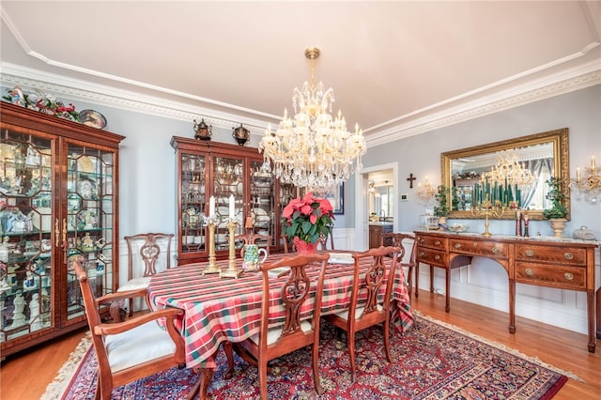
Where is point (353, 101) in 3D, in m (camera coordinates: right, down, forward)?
(0.68, -1.26, 3.29)

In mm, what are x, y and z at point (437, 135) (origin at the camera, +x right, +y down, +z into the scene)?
(1993, -938, 3742)

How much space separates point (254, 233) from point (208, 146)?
1334 mm

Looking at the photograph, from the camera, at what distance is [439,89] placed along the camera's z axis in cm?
297

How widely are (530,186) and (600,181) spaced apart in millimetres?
538

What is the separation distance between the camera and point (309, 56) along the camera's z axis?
90.7 inches

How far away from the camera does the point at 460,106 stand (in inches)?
132

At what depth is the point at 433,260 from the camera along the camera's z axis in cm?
322

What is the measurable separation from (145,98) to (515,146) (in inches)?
174

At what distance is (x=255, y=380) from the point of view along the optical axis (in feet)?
5.83

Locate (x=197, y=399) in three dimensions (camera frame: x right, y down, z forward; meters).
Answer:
(-0.64, 1.24, 1.60)

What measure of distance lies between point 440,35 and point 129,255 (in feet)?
12.4

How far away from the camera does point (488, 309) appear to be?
312 centimetres

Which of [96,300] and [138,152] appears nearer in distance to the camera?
[96,300]

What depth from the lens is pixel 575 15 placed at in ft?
6.07

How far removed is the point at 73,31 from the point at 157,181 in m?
1.64

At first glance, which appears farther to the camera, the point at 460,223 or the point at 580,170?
the point at 460,223

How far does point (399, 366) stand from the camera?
6.40 feet

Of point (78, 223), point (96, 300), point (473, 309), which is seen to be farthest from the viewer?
point (473, 309)

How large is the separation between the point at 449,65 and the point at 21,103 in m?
3.80

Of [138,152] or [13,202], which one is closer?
[13,202]

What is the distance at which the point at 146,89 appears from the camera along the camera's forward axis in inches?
116

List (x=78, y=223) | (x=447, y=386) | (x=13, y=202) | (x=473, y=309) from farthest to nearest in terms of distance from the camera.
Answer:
(x=473, y=309)
(x=78, y=223)
(x=13, y=202)
(x=447, y=386)
